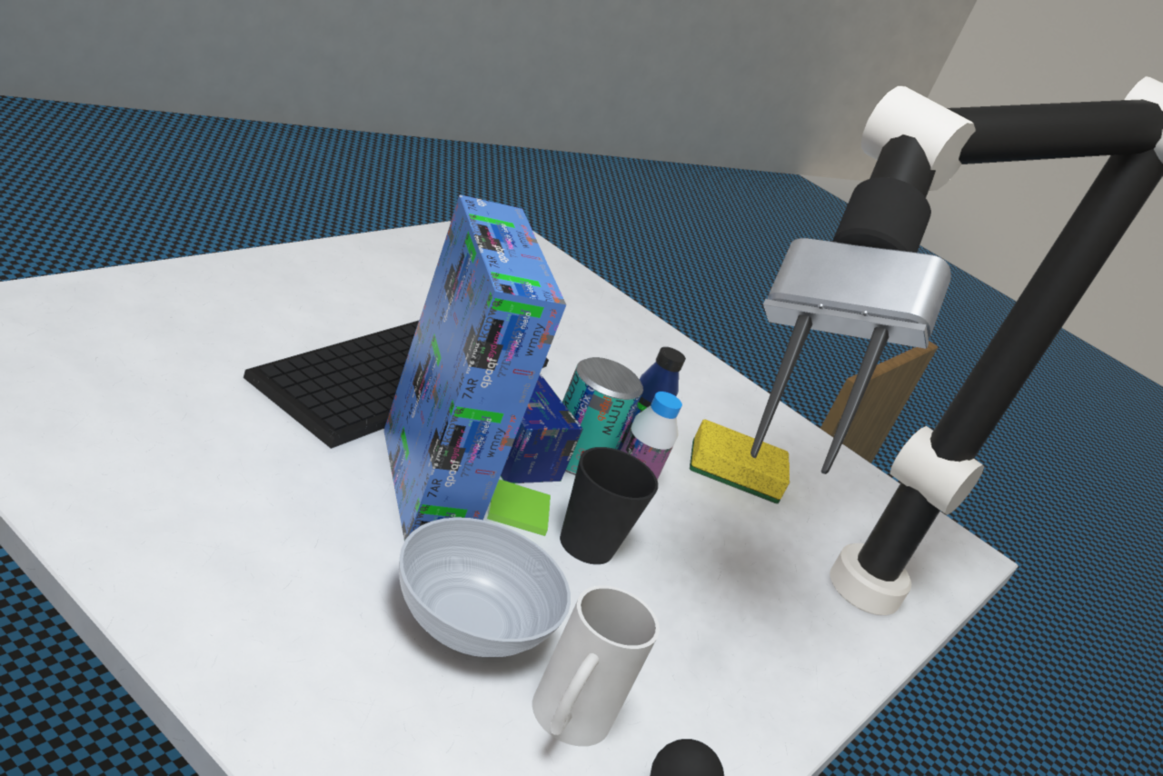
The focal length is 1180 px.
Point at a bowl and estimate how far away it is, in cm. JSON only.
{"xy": [482, 587], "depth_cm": 103.5}
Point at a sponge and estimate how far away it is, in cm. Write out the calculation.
Location: (736, 463)
Edge pixels: (692, 442), (789, 480)
Span in the image = sqrt((789 - 692)^2 + (480 - 442)^2) = 104 px
Real span ≈ 11.7 cm
Depth = focal length * real span / span in the image = 1180 * 11.7 / 104 = 132.8 cm
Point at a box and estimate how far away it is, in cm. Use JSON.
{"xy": [471, 364], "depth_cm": 96.2}
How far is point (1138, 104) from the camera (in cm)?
100.4
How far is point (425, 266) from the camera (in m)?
1.54
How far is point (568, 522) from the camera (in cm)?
112.1
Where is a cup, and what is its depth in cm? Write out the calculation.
Location: (602, 510)
Edge pixels: (566, 551), (630, 455)
Span in the image = sqrt((630 - 566)^2 + (551 - 455)^2) = 115 px
Real span ≈ 11.1 cm
Depth = focal length * real span / span in the image = 1180 * 11.1 / 115 = 113.9 cm
